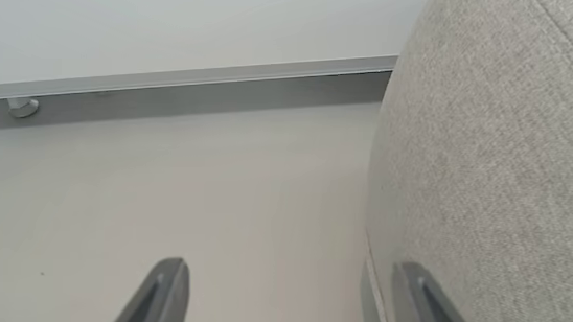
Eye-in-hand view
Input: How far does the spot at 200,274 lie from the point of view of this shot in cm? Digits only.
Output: 50.1
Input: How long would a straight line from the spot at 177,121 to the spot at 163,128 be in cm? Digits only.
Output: 2.0
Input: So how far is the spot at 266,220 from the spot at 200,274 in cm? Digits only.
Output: 9.4
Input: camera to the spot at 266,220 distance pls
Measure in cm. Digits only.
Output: 54.9
